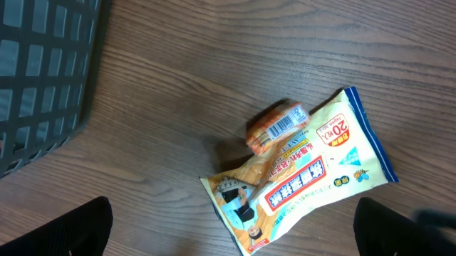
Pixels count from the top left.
Operator: Should you shift left or right to be lined up with the packet at [318, 162]?
Robot: right
Operator: how much further forward from fingertips to the packet at [318, 162]
In millimeters, please. Digits only.
Robot: 162
